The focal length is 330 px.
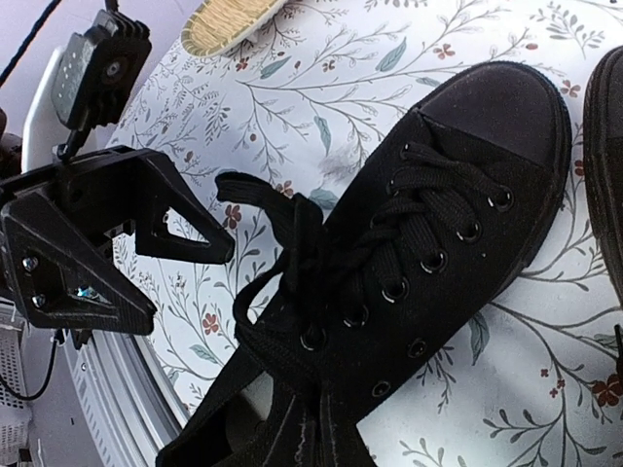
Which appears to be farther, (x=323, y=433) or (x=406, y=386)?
(x=406, y=386)

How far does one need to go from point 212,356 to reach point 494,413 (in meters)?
0.173

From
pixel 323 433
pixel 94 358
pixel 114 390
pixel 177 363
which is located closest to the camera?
pixel 323 433

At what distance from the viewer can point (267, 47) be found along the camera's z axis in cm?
27.9

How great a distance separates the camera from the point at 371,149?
7.45 inches

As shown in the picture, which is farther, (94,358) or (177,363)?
(94,358)

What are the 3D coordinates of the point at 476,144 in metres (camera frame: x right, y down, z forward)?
(0.063, -0.034, 0.114)

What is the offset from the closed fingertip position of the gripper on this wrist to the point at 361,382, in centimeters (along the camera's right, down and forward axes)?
(1.5, 0.0, 1.2)

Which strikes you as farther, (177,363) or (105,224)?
(177,363)

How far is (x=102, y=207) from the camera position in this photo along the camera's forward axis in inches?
6.48

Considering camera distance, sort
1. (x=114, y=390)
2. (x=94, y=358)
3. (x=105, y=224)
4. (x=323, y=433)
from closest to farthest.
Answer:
(x=323, y=433), (x=105, y=224), (x=114, y=390), (x=94, y=358)

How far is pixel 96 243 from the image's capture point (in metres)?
0.166

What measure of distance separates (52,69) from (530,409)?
265mm

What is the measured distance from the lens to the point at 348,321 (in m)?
0.110

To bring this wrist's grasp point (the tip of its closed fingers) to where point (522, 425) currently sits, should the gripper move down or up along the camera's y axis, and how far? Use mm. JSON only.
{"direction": "down", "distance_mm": 33}

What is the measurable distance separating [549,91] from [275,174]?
17.1 cm

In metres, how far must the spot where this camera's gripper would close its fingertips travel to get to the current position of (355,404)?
0.022

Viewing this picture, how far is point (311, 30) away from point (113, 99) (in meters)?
0.189

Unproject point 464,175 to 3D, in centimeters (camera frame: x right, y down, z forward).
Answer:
(5.3, -2.0, 10.7)

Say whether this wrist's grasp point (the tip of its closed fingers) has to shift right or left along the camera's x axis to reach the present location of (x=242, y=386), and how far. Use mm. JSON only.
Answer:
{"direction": "left", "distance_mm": 31}

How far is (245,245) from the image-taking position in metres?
0.219

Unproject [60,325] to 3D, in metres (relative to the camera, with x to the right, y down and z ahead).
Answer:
(-0.117, 0.043, 0.119)

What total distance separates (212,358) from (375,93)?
0.673 ft

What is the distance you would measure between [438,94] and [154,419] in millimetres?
299

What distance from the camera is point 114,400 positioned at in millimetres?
256

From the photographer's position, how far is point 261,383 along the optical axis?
13.7cm

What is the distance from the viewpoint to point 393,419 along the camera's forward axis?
139 millimetres
